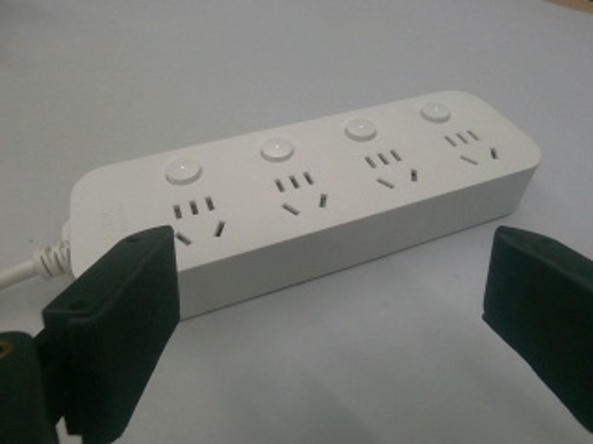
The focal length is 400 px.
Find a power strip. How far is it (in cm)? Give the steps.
Location: (293, 200)
Opposite edges: (72, 259), (537, 150)
Size in pixels = √((537 − 72)² + (259 − 150)²) = 478 px
Actual size ≈ 20.0 cm
Depth = focal length × actual size ÷ size in pixels = 400 × 20.0 ÷ 478 = 16.7 cm
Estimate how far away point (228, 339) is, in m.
0.154
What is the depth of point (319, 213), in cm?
15.6
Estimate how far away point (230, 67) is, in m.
0.296
